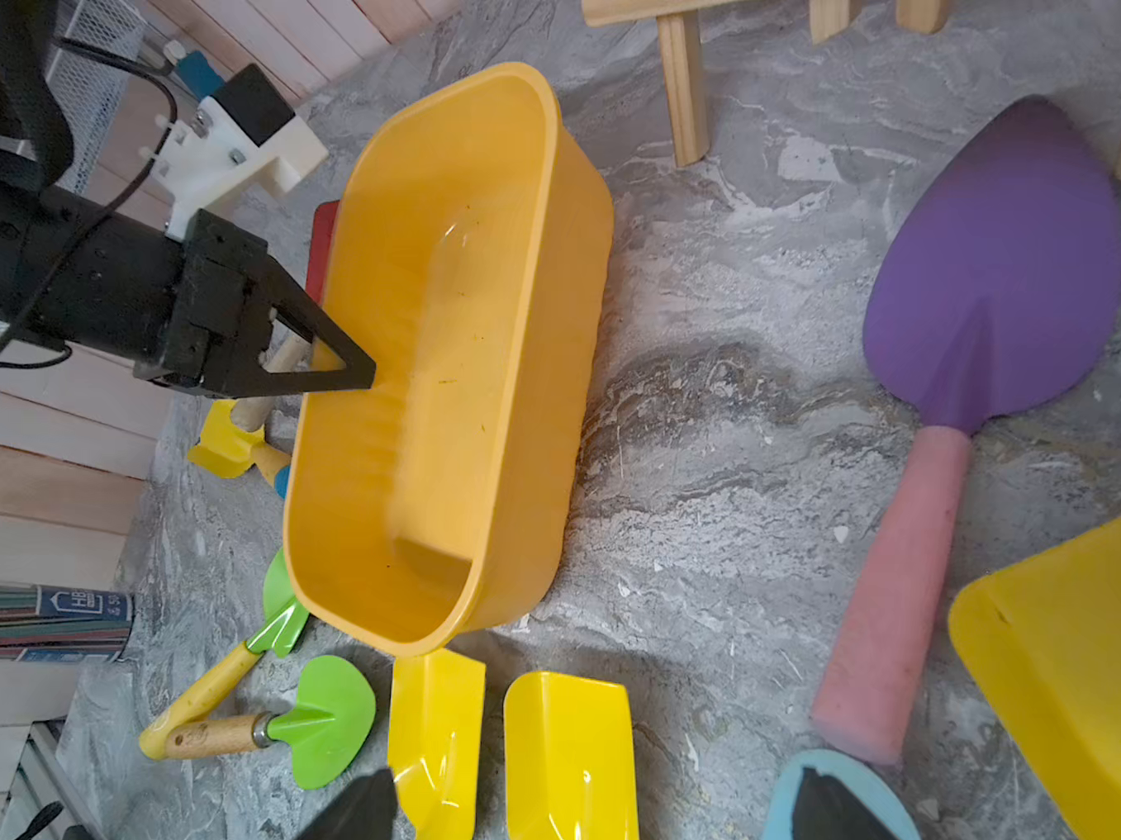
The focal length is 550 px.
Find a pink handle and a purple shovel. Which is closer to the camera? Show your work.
Pink handle: at (864, 704), depth ≈ 16.2 cm
Purple shovel: at (996, 291), depth ≈ 19.5 cm
Depths: 16.2 < 19.5
Closer to the camera: pink handle
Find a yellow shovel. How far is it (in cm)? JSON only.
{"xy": [567, 717], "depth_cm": 23.9}
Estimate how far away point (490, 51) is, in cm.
43.3
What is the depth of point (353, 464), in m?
0.334
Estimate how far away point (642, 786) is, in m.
0.230
